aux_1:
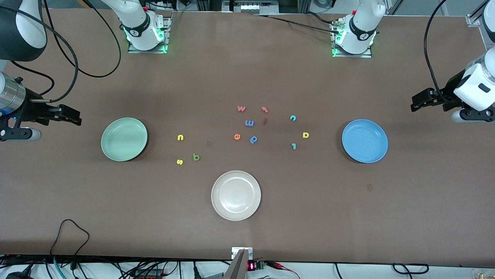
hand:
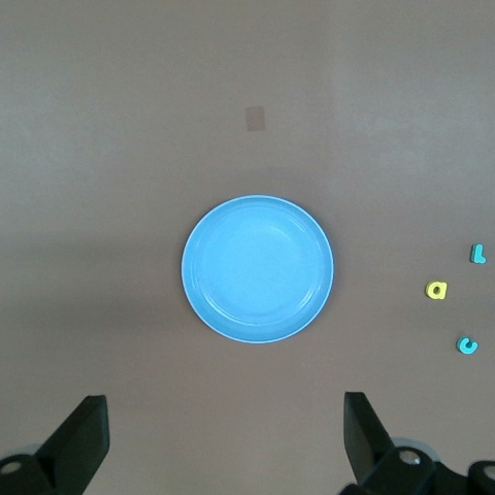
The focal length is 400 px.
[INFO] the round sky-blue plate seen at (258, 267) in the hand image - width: 0.200 m
